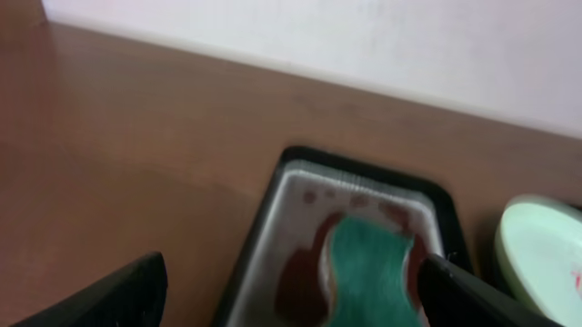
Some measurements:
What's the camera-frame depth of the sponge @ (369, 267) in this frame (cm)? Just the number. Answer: 25.7
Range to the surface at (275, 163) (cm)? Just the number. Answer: 36.6
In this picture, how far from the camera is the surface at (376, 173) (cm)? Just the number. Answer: 33.2
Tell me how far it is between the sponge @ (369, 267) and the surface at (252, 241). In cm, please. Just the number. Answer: 10.5
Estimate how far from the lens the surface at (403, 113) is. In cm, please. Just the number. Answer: 54.0
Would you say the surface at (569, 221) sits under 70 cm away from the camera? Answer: yep
